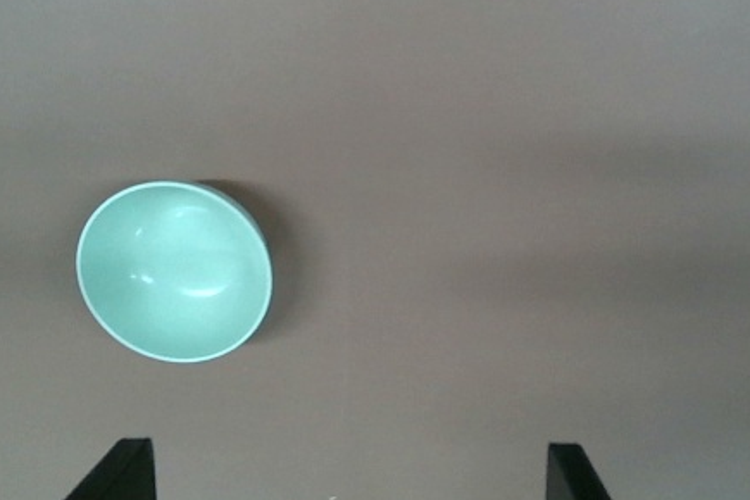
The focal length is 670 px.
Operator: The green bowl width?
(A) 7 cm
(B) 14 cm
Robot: B
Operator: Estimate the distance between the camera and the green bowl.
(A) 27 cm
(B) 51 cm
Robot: B
